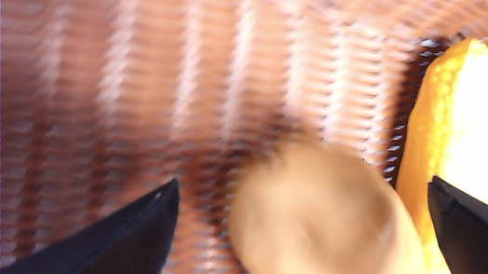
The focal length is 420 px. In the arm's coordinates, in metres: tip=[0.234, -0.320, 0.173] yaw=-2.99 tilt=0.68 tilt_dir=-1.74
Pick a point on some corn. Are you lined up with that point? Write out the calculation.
Corn: at (456, 153)
Spot straight below the gripper: (291, 197)
Error right in the image ≈ 0.079 m
Error up in the image ≈ 0.021 m
Image right, in the arm's axes = (cos(yaw), sin(yaw)) = (cos(-2.99), sin(-2.99)) = (-0.989, -0.151)
Image up, in the arm's axes = (-sin(yaw), cos(yaw)) = (0.151, -0.989)
Move = error right × image right + error up × image up = 0.079 × (-0.989, -0.151) + 0.021 × (0.151, -0.989) = (-0.075, -0.033) m
Goal = tip + move = (0.234, -0.320) + (-0.075, -0.033) = (0.159, -0.353) m
Length of the move = √((-0.075)² + (-0.033)²) = 0.082 m
Lined up (within 0.02 m)? 0.082 ≥ 0.02, so no
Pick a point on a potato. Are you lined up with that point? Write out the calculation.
Potato: at (326, 246)
Spot straight below the gripper: (291, 197)
Error right in the image ≈ 0.011 m
Error up in the image ≈ -0.017 m
Image right, in the arm's axes = (cos(yaw), sin(yaw)) = (cos(-2.99), sin(-2.99)) = (-0.989, -0.151)
Image up, in the arm's axes = (-sin(yaw), cos(yaw)) = (0.151, -0.989)
Move = error right × image right + error up × image up = 0.011 × (-0.989, -0.151) + (-0.017) × (0.151, -0.989) = (-0.013, 0.015) m
Goal = tip + move = (0.234, -0.320) + (-0.013, 0.015) = (0.221, -0.305) m
Length of the move = √((-0.013)² + 0.015²) = 0.01985 m
Lined up (within 0.02 m)? 0.01985 < 0.02, so yes
